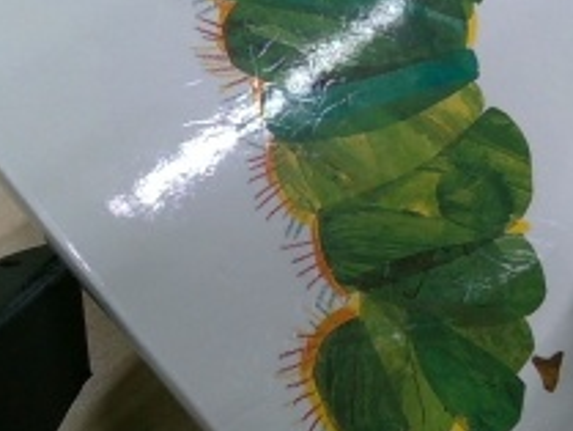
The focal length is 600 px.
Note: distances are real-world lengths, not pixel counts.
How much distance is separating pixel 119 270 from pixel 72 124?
0.059ft

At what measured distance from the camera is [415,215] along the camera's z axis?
8.3 centimetres

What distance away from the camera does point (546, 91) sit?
9.3 centimetres

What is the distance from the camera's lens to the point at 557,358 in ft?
0.286

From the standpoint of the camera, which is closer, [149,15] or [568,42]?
[149,15]

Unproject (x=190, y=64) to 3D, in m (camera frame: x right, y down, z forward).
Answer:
(-0.012, -0.019, 0.076)

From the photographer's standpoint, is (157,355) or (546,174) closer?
(157,355)

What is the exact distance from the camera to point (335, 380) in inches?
2.99

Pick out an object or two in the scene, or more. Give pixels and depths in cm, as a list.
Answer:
- book (404, 116): 8.4 cm

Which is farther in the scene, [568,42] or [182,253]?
[568,42]

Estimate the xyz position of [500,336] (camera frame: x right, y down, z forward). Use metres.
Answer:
(0.031, 0.017, 0.085)

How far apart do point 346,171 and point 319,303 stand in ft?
0.059

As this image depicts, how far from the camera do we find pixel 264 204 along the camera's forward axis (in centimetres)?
7.6

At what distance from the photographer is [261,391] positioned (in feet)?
0.239

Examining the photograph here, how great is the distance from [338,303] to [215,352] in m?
0.017

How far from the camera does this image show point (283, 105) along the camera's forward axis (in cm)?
7.9

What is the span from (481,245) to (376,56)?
0.101 feet

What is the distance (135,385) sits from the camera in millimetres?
107
